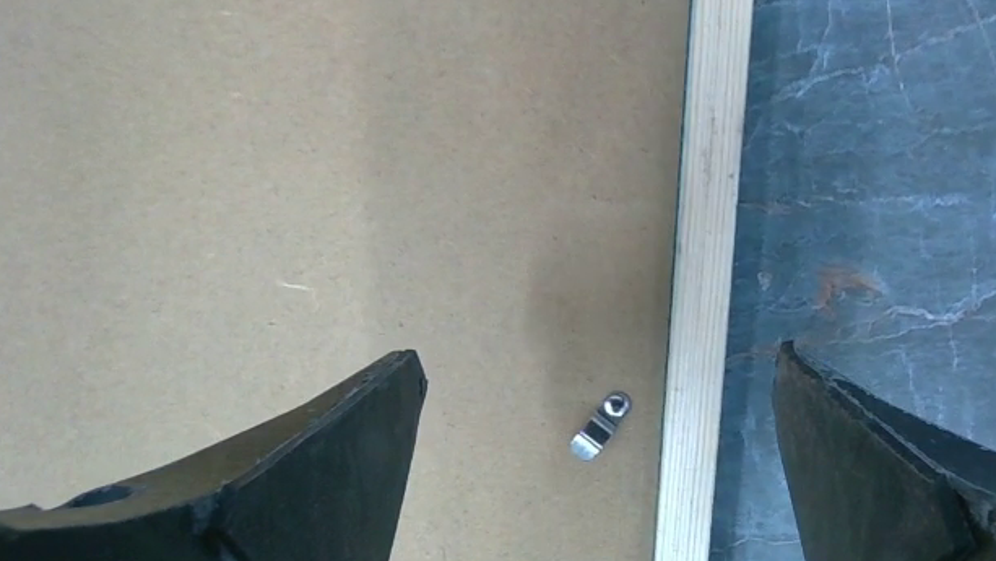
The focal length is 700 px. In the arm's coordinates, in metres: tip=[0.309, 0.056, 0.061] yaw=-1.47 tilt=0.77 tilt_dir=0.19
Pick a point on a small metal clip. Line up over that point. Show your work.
Small metal clip: at (601, 425)
Going straight down, the gripper lands at: (611, 327)
Gap right in the picture ≈ -0.002 m
Gap up in the picture ≈ -0.028 m
Picture right, in the arm's axes = (cos(yaw), sin(yaw)) = (cos(-1.47), sin(-1.47)) = (0.101, -0.995)
Picture up, in the arm's axes = (-sin(yaw), cos(yaw)) = (0.995, 0.101)
Move = gap right · picture right + gap up · picture up = -0.002 · (0.101, -0.995) + (-0.028) · (0.995, 0.101) = (-0.028, -0.001) m
Target = tip + move = (0.309, 0.056) + (-0.028, -0.001) = (0.281, 0.055) m
Distance to move = √((-0.028)² + (-0.001)²) = 0.028 m
Lined up to begin with (within 0.02 m)? 0.028 ≥ 0.02, so no
